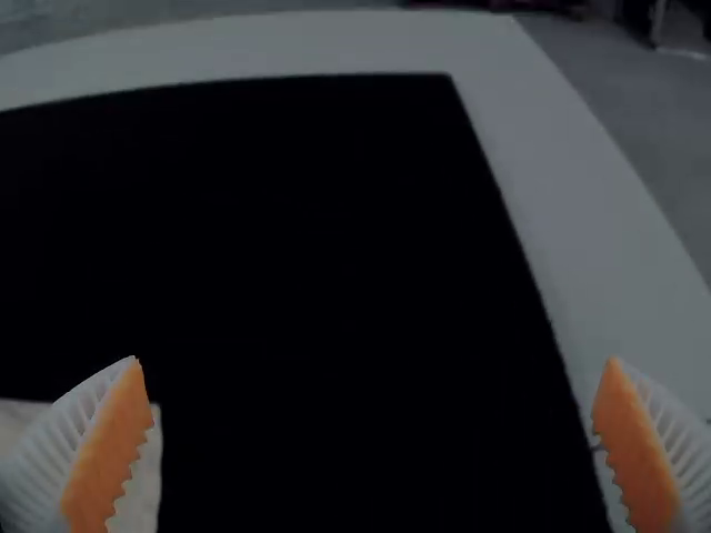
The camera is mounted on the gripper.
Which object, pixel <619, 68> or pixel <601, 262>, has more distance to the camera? Pixel <619, 68> is the farther one.
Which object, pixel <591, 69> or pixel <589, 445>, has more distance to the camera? Pixel <591, 69> is the farther one.
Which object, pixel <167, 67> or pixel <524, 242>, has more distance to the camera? Pixel <167, 67> is the farther one.
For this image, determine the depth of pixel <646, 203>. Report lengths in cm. Approximately 59.4 cm.
